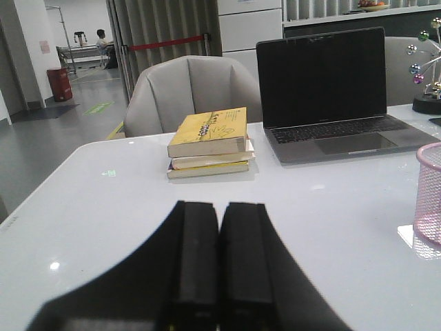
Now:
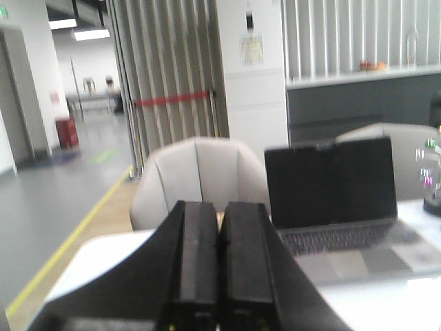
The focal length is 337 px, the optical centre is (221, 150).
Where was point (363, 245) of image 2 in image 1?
[351, 132]
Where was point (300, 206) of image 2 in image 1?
[290, 103]
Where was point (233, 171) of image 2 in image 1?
[226, 87]
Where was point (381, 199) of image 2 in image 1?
[371, 95]
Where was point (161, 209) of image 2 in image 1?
[155, 126]
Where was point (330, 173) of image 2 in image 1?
[321, 68]
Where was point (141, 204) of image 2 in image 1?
[134, 117]
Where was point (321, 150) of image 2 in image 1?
[313, 41]
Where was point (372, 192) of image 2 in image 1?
[363, 87]
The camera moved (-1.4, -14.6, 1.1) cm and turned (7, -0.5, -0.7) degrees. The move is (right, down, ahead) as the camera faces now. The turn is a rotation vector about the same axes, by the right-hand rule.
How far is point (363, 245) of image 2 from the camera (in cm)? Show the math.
Same point in image 1: (351, 132)
Lens distortion: small
Without the rotation = (351, 132) rotated by (-7, 0.5, 0.7) degrees = (355, 175)
Shift in y = 175 − 245 = -70 px
Pixels from centre = 175 − 150 = 25 px
Depth = (focal length × move down − pixels from centre × move ahead) ÷ shift = (337 × (-14.6) − 25 × 1.1) ÷ (-70) = (-4920.2 − 27.5) ÷ (-70) = -4947.7 ÷ (-70) = 70.7 cm
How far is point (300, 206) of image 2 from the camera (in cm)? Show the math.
Same point in image 1: (290, 103)
Lens distortion: small
Without the rotation = (290, 103) rotated by (-7, 0.5, 0.7) degrees = (293, 145)
Shift in y = 145 − 206 = -61 px
Pixels from centre = 145 − 150 = -5 px
Depth = (focal length × move down − pixels from centre × move ahead) ÷ shift = (337 × (-14.6) − (-5) × 1.1) ÷ (-61) = (-4920.2 − (-5.5)) ÷ (-61) = -4914.7 ÷ (-61) = 80.6 cm
